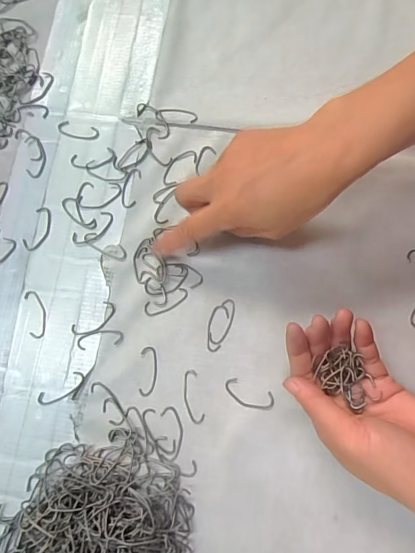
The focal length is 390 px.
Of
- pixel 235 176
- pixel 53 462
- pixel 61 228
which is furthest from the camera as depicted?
pixel 61 228

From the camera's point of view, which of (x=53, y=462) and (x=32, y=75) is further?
(x=32, y=75)

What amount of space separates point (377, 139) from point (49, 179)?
0.26 metres

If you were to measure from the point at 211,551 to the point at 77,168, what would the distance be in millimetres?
316

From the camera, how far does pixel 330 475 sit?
11.16 inches

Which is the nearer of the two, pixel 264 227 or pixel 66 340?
pixel 264 227

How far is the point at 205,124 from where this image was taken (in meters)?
0.34

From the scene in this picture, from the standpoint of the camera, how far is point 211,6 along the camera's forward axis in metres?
0.36

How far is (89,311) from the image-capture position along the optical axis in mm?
313

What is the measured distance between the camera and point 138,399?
11.78 inches

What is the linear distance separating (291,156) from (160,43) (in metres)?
0.21

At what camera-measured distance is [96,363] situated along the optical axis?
0.999 feet

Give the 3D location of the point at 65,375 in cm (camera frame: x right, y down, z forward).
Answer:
(-11.1, 7.7, 30.4)

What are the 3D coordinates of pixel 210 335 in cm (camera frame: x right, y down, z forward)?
(0.3, 4.7, 30.8)

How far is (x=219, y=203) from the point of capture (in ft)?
0.86

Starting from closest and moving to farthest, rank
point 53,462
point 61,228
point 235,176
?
point 235,176 → point 53,462 → point 61,228

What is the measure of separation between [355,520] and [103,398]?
203 millimetres

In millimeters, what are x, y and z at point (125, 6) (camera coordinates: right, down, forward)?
(-77, -255, 368)

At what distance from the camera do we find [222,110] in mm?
342

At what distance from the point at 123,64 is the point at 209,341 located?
0.26m

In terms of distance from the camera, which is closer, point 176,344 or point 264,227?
point 264,227

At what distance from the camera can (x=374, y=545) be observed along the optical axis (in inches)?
10.76

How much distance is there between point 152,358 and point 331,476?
15.7cm
